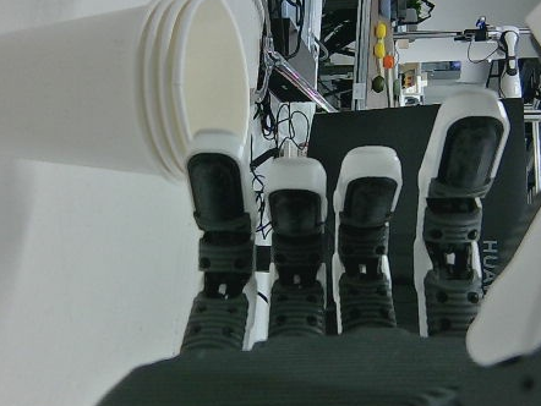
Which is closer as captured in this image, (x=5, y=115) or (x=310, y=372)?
(x=310, y=372)

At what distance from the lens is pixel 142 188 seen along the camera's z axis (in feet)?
1.446

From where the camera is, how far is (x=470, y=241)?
0.552 ft

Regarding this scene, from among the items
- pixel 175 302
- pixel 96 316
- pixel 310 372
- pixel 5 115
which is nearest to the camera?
pixel 310 372

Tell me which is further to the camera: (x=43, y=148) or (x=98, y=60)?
(x=43, y=148)

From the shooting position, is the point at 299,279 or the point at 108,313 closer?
the point at 299,279

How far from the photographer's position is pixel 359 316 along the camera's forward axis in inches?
7.35

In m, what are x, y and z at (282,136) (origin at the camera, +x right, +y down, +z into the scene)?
(0.024, -0.134, 1.140)

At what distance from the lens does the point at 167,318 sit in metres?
0.484

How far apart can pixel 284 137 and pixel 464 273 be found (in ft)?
3.257

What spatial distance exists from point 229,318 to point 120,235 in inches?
10.26

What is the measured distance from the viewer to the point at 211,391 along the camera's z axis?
79 mm

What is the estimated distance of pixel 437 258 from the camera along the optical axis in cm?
17.1

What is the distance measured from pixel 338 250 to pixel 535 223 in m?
0.119

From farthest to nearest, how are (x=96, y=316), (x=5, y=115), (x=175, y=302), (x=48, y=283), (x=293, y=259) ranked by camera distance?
1. (x=175, y=302)
2. (x=96, y=316)
3. (x=48, y=283)
4. (x=5, y=115)
5. (x=293, y=259)

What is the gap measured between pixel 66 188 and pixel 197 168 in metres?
0.217

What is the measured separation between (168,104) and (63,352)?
0.679 ft

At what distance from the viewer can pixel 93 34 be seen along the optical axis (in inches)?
8.95

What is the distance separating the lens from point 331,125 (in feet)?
2.945

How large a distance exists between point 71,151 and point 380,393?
0.200 metres

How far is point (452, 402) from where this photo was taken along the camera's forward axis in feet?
0.232

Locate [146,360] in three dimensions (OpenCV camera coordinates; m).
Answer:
(-0.095, 0.121, 0.449)

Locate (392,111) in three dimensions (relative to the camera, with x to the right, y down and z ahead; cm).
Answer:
(18.6, -13.9, 85.5)
